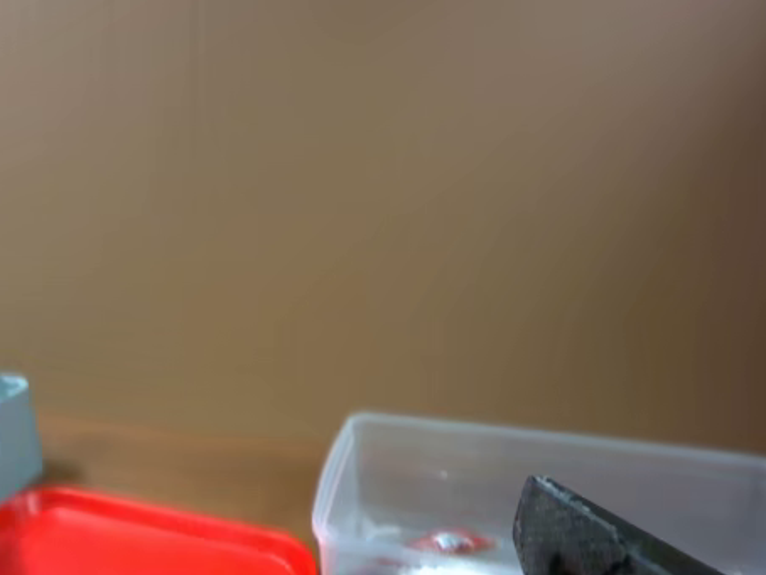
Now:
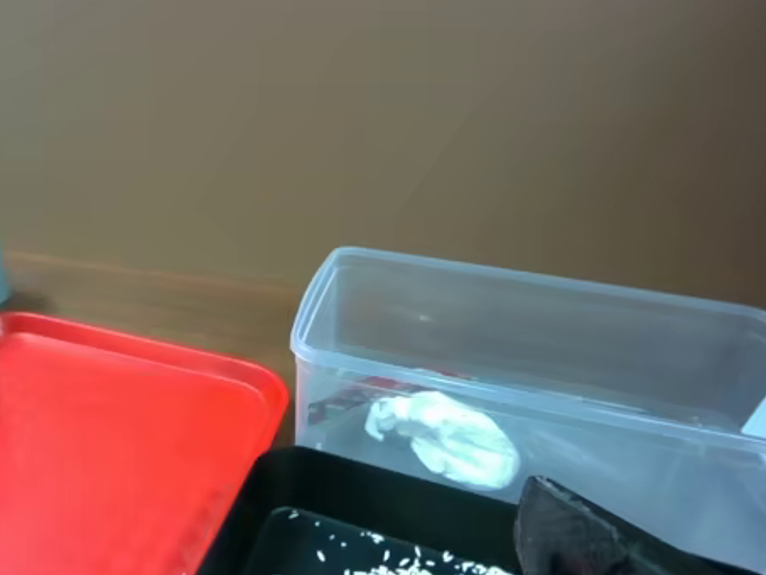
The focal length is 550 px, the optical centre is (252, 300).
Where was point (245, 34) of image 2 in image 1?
[256, 221]
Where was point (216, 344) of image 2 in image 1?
[244, 512]
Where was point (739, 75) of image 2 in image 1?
[701, 232]
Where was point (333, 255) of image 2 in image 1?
[348, 424]
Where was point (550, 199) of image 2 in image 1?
[552, 348]
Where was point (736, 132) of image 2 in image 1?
[712, 280]
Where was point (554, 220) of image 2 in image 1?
[559, 367]
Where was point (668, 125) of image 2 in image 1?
[648, 277]
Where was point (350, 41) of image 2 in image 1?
[348, 222]
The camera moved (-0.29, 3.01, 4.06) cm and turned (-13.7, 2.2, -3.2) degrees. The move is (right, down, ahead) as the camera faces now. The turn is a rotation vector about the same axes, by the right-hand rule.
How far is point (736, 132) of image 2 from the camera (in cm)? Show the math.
Same point in image 1: (712, 280)
Lens distortion: small
Corrected for the turn = (712, 280) rotated by (13.7, -2.2, 3.2) degrees = (695, 173)
Parallax in x = 695 - 736 = -41 px
Pixels from centre = 695 - 252 = 443 px
Depth = (focal length · move right - pixels from centre · move ahead) / parallax = (550 · (-0.29) - 443 · 4.06) / (-41) = (-159.5 - 1798.58) / (-41) = -1958.08 / (-41) = 47.8 cm
